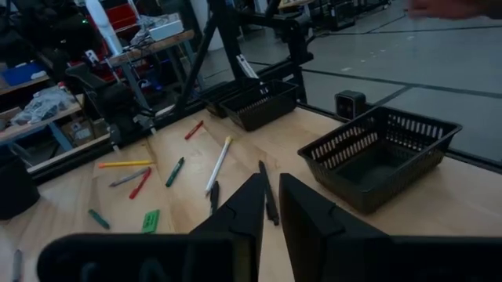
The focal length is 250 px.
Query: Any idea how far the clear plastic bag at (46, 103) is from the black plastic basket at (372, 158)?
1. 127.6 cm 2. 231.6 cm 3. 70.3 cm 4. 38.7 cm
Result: 2
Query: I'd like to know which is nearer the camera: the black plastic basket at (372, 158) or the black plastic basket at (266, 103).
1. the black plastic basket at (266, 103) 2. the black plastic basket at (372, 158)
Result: 2
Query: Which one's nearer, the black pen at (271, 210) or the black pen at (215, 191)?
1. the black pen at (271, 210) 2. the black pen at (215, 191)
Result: 1
